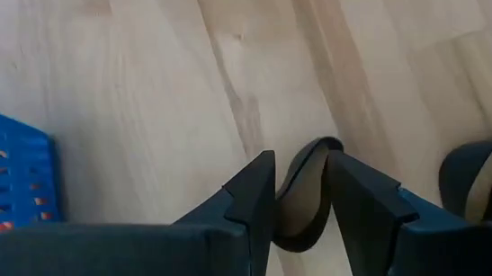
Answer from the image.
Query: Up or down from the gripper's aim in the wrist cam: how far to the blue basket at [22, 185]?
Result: Down 1.3 centimetres.
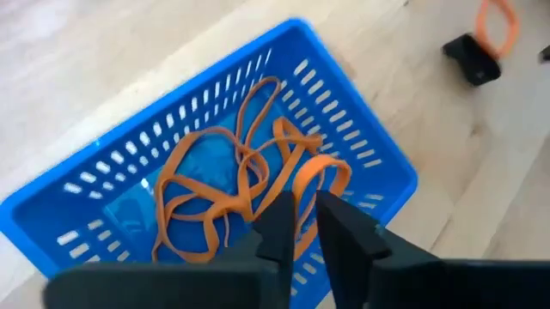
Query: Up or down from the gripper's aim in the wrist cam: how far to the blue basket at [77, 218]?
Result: Down 1.2 centimetres.
